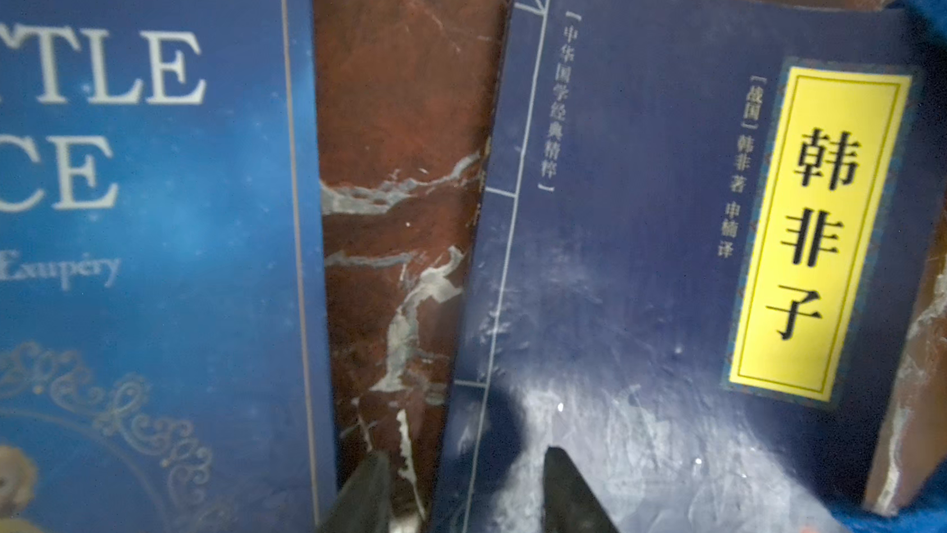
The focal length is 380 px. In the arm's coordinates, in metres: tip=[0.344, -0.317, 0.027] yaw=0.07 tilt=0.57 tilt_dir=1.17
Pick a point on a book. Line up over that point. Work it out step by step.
Book: at (132, 440)
Where the gripper would land: (455, 448)
Gap right in the image ≈ -0.069 m
Gap up in the image ≈ 0.015 m
Image right, in the arm's axes = (cos(yaw), sin(yaw)) = (cos(0.07), sin(0.07)) = (0.998, 0.070)
Image up, in the arm's axes = (-sin(yaw), cos(yaw)) = (-0.070, 0.998)
Move = gap right × image right + gap up × image up = -0.069 × (0.998, 0.070) + 0.015 × (-0.070, 0.998) = (-0.070, 0.010) m
Target = tip + move = (0.344, -0.317) + (-0.070, 0.010) = (0.274, -0.307) m
Distance to move = √((-0.070)² + 0.010²) = 0.071 m
Lined up to begin with (within 0.02 m)? 0.071 ≥ 0.02, so no
